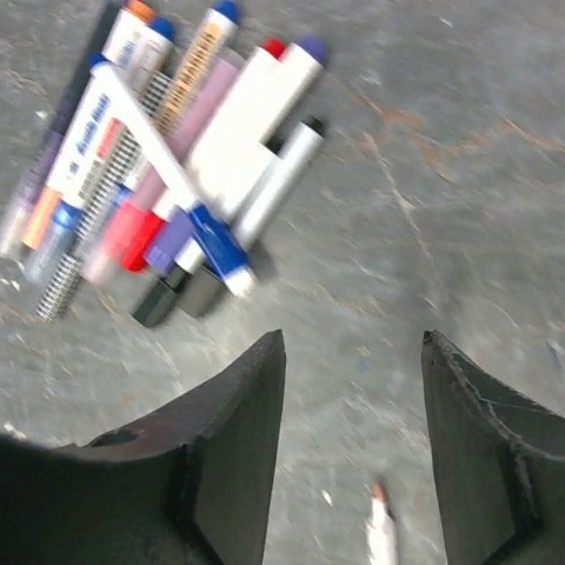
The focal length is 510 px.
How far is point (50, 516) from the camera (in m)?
0.042
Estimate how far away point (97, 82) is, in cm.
22.5
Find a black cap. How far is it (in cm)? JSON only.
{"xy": [154, 306], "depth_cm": 23.4}
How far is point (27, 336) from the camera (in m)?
0.254
